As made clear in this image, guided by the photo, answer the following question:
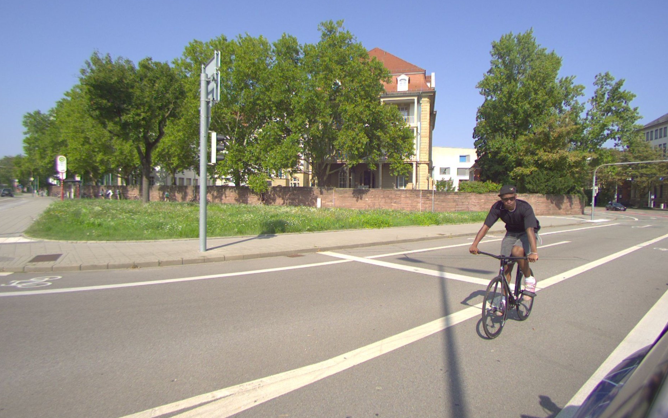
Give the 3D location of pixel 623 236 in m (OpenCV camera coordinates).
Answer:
(13.38, 1.20, 16.65)

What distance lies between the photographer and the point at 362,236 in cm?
1359

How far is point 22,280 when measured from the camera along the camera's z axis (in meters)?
6.40

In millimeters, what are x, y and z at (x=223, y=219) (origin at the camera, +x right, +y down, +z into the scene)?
(-4450, 427, 14211)

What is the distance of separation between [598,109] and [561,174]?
30.5ft

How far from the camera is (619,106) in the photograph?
38454 mm

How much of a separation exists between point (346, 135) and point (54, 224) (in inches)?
997

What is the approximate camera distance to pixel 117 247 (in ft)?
31.1

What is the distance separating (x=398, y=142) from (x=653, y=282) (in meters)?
31.3

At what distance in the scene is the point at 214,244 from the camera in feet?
34.6

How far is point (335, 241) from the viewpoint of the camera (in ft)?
39.5

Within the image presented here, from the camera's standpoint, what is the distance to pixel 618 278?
23.6 feet

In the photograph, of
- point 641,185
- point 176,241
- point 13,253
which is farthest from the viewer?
point 641,185

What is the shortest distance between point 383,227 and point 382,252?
6531 mm

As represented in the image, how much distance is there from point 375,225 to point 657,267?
1025 cm

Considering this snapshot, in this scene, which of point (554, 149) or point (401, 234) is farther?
point (554, 149)

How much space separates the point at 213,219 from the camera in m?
14.0

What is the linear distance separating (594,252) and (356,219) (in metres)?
9.05

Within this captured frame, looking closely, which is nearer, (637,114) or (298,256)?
(298,256)

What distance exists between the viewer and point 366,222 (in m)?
16.9

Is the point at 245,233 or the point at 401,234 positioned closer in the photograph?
the point at 245,233

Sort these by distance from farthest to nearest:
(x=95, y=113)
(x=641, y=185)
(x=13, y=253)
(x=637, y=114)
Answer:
(x=641, y=185), (x=637, y=114), (x=95, y=113), (x=13, y=253)

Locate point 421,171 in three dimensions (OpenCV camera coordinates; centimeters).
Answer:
(1194, -498, 4859)
